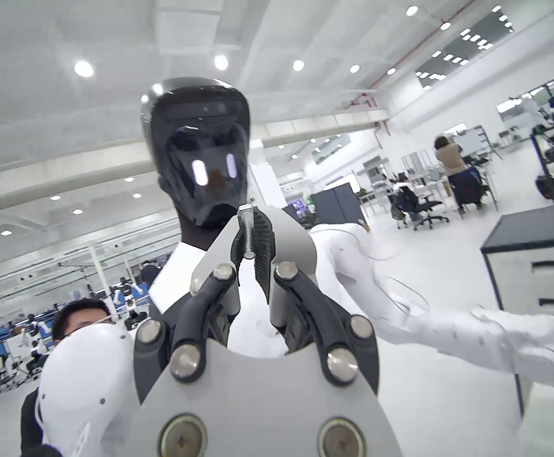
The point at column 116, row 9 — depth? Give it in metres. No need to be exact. 2.26 metres.
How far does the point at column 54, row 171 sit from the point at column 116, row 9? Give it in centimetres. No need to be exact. 303 centimetres.
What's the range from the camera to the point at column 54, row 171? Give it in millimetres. 3688 millimetres.
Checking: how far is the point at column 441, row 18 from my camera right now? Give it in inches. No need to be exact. 162 inches.
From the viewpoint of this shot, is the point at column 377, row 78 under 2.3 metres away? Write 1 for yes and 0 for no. 0
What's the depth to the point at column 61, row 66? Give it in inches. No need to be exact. 101 inches.
